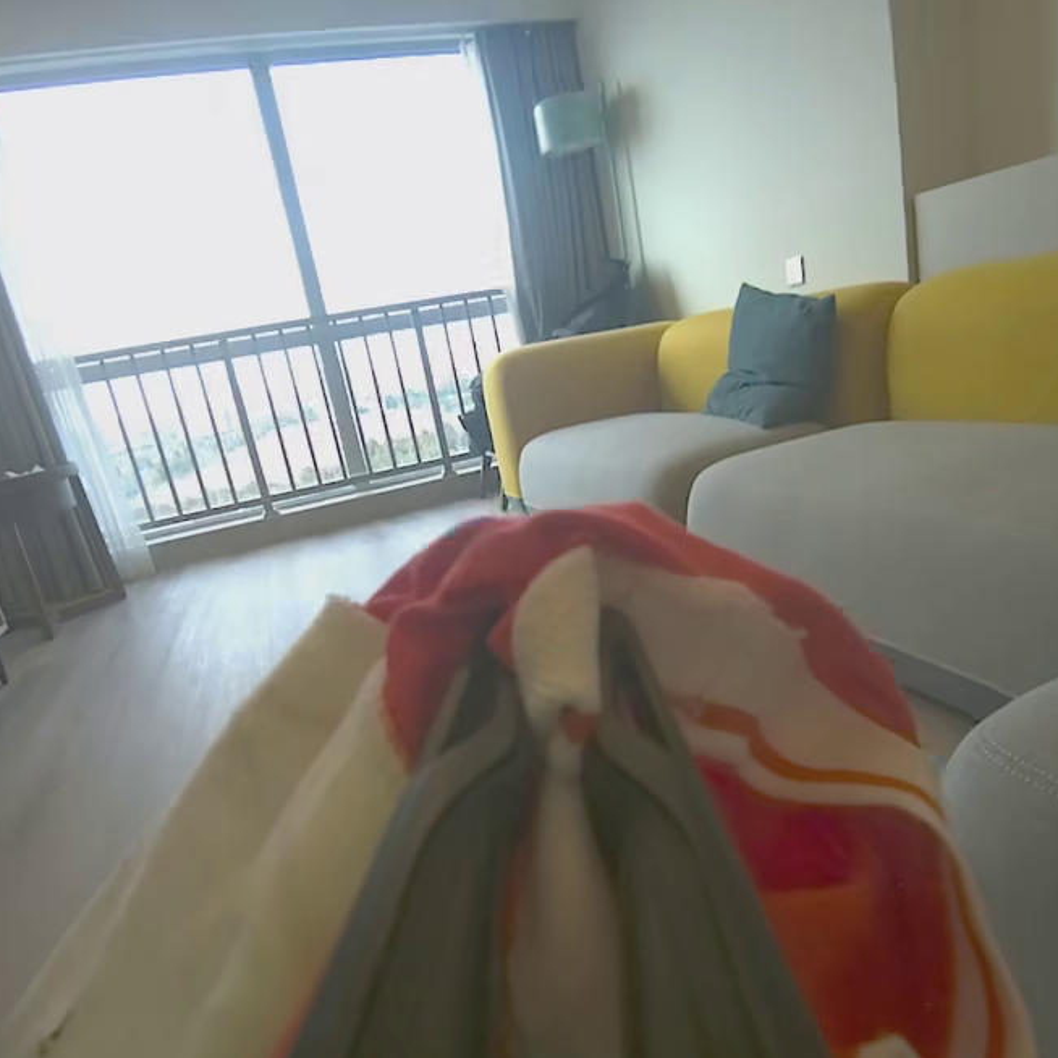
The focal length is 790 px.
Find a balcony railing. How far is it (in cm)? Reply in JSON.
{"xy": [279, 413], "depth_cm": 344.9}
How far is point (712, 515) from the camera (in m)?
1.652
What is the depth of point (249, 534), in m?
3.358
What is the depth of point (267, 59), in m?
3.144
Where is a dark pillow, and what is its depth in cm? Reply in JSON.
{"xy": [774, 389], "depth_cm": 200.3}
